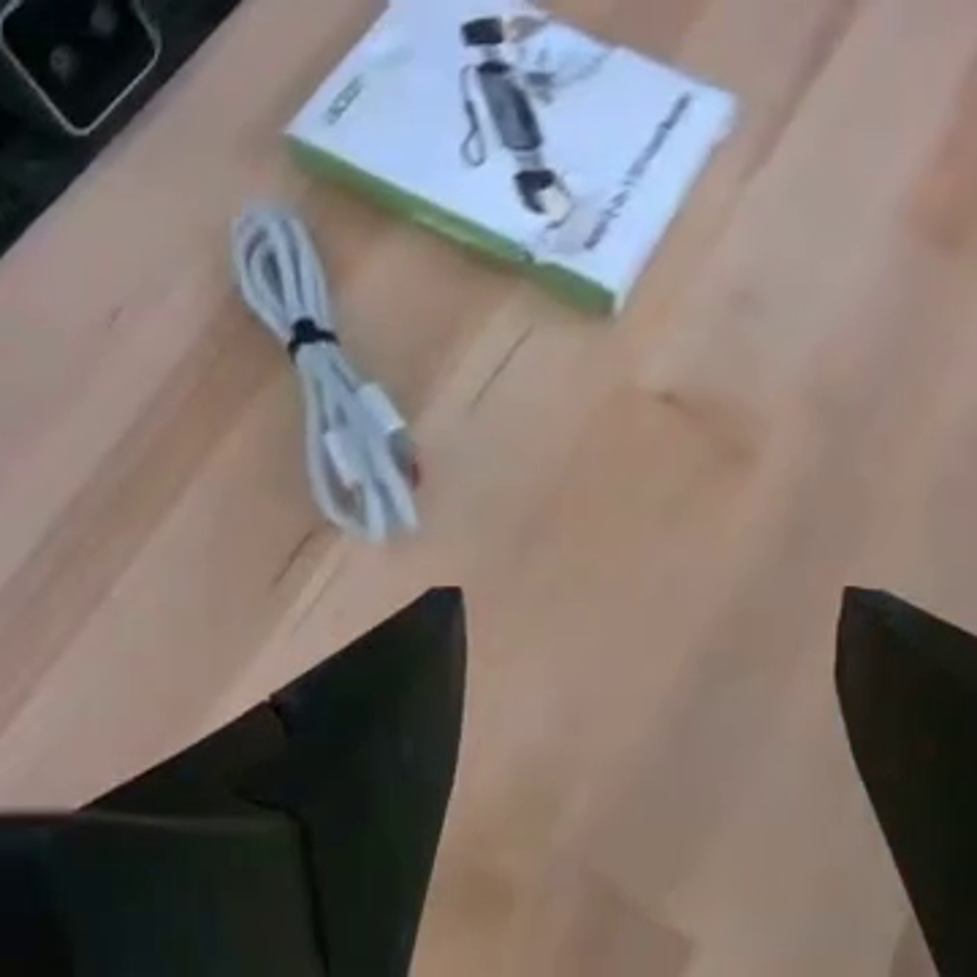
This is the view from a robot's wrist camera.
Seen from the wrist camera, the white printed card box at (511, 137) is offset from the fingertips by 3 centimeters left.
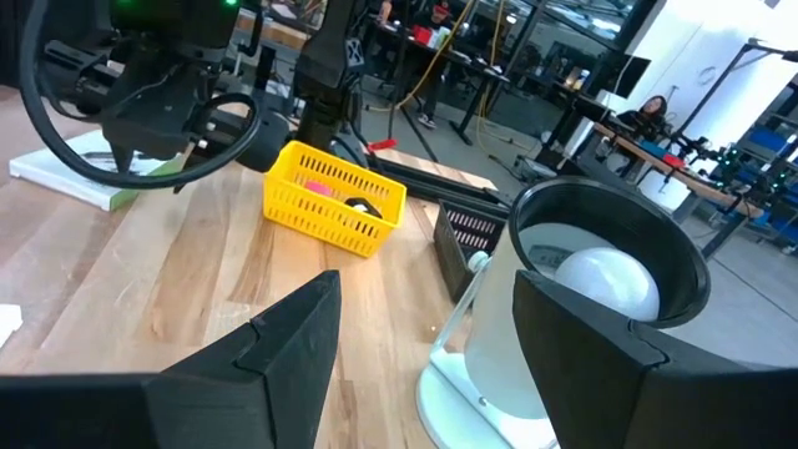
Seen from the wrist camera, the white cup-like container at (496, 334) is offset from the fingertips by 5 centimeters right.
